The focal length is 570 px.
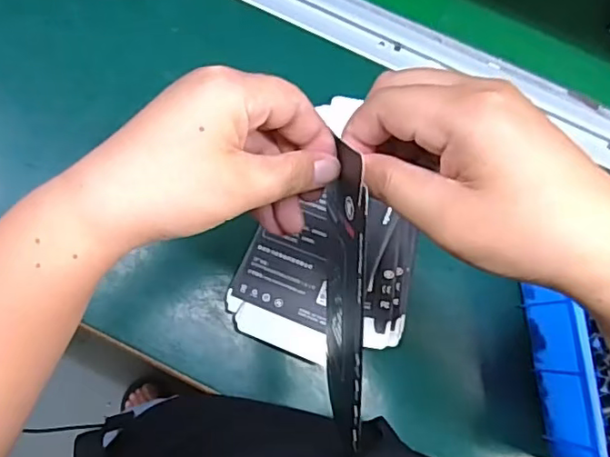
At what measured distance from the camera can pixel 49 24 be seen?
428 millimetres

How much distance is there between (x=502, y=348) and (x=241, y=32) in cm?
32.1

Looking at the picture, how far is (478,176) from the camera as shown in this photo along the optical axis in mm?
232

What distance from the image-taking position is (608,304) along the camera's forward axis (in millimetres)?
239

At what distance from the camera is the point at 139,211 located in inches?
8.53

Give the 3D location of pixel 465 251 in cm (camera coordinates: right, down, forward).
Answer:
(5.9, 0.9, 24.0)

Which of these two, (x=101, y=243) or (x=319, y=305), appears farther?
(x=319, y=305)

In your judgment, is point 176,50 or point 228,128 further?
point 176,50

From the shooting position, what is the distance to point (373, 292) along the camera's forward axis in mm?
423

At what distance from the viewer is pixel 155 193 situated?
0.715ft

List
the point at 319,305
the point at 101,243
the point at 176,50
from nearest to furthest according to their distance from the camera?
the point at 101,243 < the point at 319,305 < the point at 176,50

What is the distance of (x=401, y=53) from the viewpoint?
502 mm

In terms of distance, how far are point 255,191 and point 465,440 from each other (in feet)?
0.98

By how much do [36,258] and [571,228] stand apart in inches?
7.77

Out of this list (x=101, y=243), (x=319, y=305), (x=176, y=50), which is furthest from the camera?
(x=176, y=50)

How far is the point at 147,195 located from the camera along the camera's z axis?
8.51 inches

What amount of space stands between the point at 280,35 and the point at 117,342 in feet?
0.93

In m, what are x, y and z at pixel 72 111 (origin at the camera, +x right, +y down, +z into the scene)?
(-0.186, -0.094, 0.425)

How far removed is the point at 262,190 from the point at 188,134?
0.139ft

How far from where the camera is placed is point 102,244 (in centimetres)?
21.6

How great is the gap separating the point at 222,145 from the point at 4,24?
12.06 inches

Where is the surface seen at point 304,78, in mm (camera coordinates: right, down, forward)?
(-6, -128, 500)

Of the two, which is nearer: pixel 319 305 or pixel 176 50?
pixel 319 305
